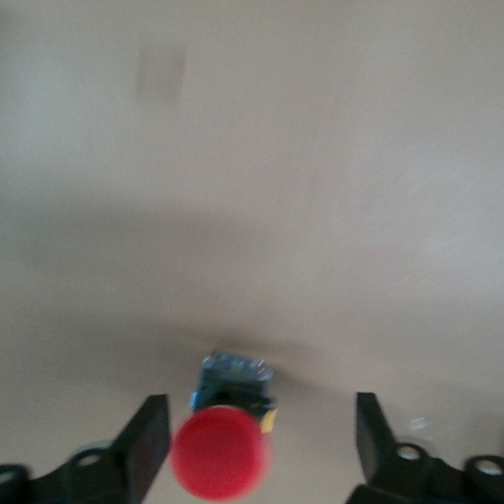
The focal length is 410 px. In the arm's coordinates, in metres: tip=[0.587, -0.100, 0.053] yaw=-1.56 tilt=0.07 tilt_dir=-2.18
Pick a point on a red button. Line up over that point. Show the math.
Red button: at (219, 453)
Going straight down, the gripper lands at: (263, 397)
Error right in the image ≈ -0.016 m
Error up in the image ≈ -0.009 m
Image right, in the arm's axes = (cos(yaw), sin(yaw)) = (cos(-1.56), sin(-1.56)) = (0.011, -1.000)
Image up, in the arm's axes = (-sin(yaw), cos(yaw)) = (1.000, 0.011)
Move = error right × image right + error up × image up = -0.016 × (0.011, -1.000) + (-0.009) × (1.000, 0.011) = (-0.009, 0.016) m
Goal = tip + move = (0.587, -0.100) + (-0.009, 0.016) = (0.578, -0.084) m
Length of the move = √((-0.009)² + 0.016²) = 0.018 m
Lined up before moving (within 0.02 m)? 0.018 < 0.02, so yes
